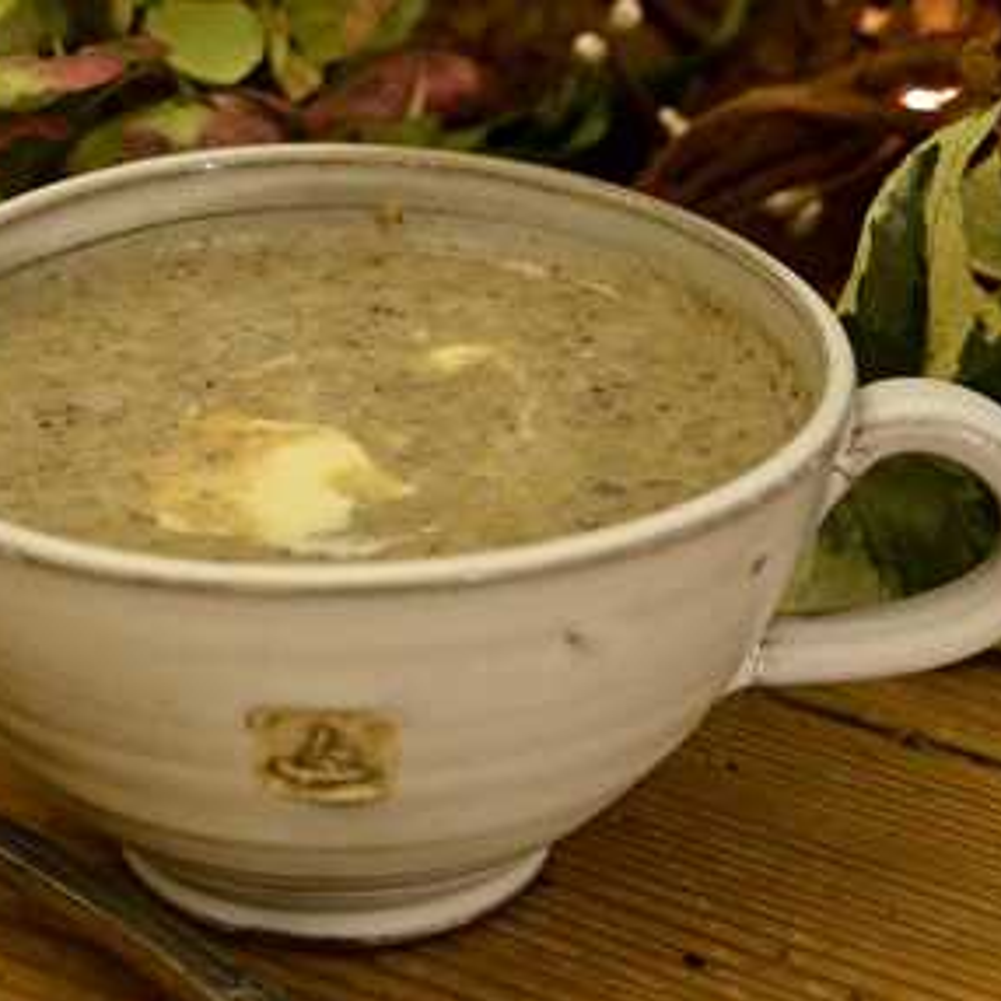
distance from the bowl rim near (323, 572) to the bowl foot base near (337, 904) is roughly 7.1 cm
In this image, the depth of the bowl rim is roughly 40.0 cm.
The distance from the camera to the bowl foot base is 45.8 cm.
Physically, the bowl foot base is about 5.0 cm in length.
